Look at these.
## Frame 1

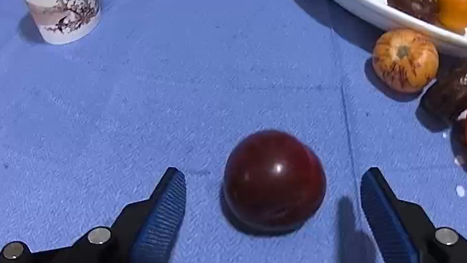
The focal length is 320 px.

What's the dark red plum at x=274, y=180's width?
4 cm.
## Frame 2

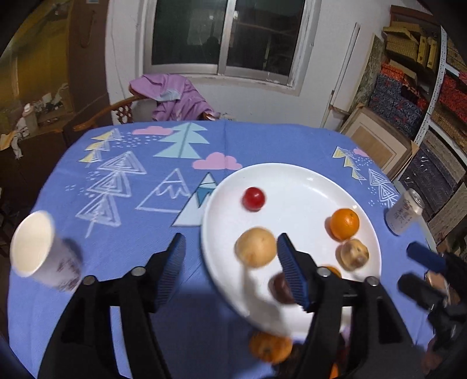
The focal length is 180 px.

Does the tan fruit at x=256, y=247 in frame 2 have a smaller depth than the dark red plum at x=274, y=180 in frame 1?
No.
